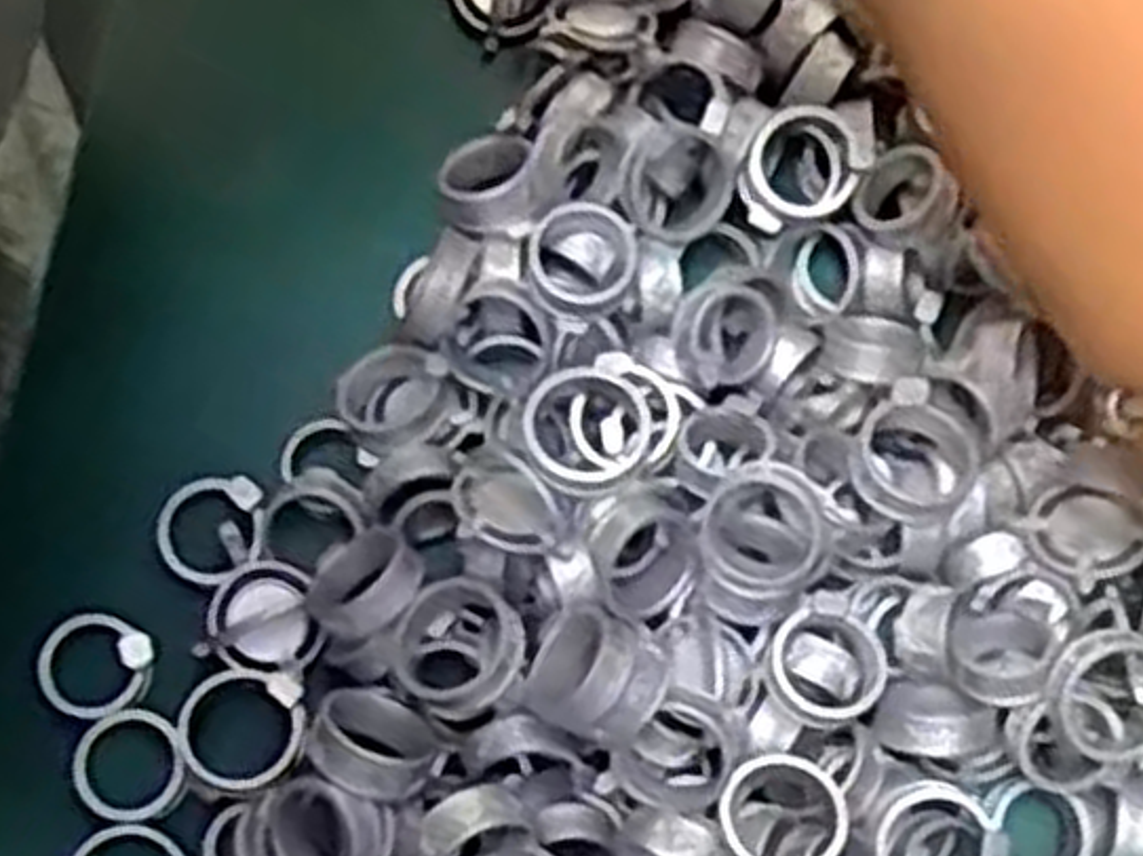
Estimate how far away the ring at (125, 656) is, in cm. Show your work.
Opposite edges: (34, 665), (154, 665)
True size: about 2.7 cm
Size in the image = 154 - 34 = 120 px
Focal length: about 1590 px
Depth = focal length * true size / size in the image = 1590 * 2.7 / 120 = 35.8 cm
